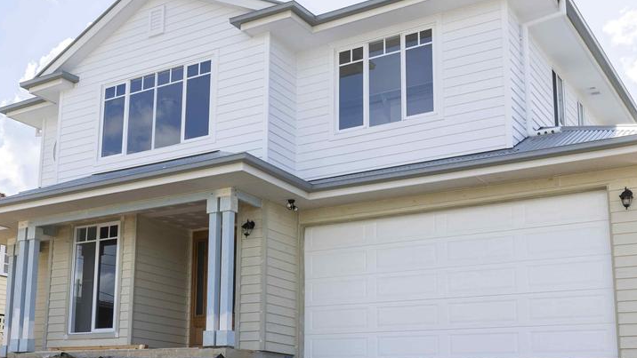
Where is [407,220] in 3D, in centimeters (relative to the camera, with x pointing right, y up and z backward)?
(134, -64, -1343)

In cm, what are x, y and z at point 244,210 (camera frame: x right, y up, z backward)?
(-119, -50, -1396)

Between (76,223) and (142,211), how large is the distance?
1717 millimetres

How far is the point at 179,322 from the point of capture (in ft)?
51.2

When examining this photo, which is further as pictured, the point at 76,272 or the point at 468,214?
the point at 76,272

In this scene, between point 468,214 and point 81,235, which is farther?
point 81,235

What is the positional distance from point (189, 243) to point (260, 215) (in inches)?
112

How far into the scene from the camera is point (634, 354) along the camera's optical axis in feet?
37.1

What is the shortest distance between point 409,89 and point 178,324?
5.82 metres

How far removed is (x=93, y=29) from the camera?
16603 millimetres

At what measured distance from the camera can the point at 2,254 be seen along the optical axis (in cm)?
2323

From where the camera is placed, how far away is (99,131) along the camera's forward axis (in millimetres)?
16348

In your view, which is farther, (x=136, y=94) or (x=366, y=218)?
(x=136, y=94)

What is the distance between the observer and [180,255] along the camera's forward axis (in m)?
15.9

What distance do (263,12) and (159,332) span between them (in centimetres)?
575

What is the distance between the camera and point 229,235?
43.0ft

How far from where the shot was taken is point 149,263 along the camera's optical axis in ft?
49.4

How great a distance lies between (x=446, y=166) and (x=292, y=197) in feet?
8.53

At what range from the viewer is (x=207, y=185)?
1342cm

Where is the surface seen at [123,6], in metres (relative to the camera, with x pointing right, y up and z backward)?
(-3.66, 3.24, -16.35)

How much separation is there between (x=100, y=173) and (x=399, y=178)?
606cm
